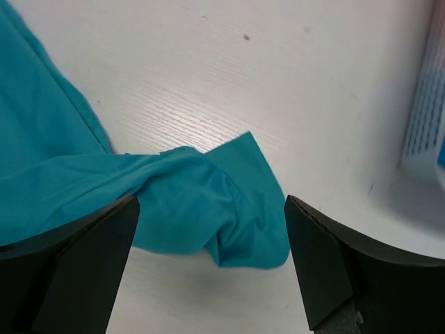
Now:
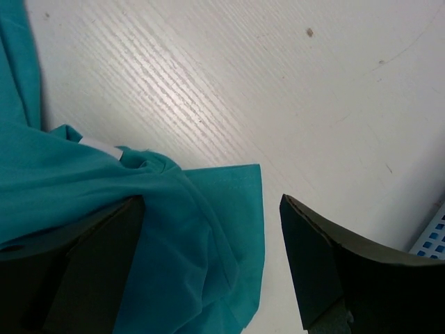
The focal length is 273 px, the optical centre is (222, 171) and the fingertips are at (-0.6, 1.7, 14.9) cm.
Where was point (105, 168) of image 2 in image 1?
[149, 159]
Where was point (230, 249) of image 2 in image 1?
[248, 188]
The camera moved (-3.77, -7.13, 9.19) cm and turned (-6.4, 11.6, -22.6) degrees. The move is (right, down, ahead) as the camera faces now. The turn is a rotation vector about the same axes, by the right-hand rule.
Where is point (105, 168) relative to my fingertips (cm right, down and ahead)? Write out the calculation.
Same point in image 1: (149, 159)
Lens distortion: small
Without the rotation = (149, 159) rotated by (6.4, -11.6, 22.6) degrees = (103, 85)
Disparity in y = 85 - 168 = -83 px
Pixels from centre = 85 - 171 = -86 px
Depth = (focal length * move down - pixels from centre * move ahead) / disparity = (273 * (-7.13) - (-86) * 9.19) / (-83) = (-1946.49 - (-790.34)) / (-83) = -1156.15 / (-83) = 13.9 cm
Right of the camera = (x - centre x) * depth / focal length = (105 - 222) * 13.9 / 273 = -6.0 cm
Down from the camera = (y - centre y) * depth / focal length = (168 - 171) * 13.9 / 273 = -0.2 cm
Offset = (right, down, depth) - fingertips = (-6.0, -0.2, 13.9) - (-0.6, 1.7, 14.9) = (-5.4, -1.9, -1.0) cm
If I closed now, would that point be between the fingertips? no
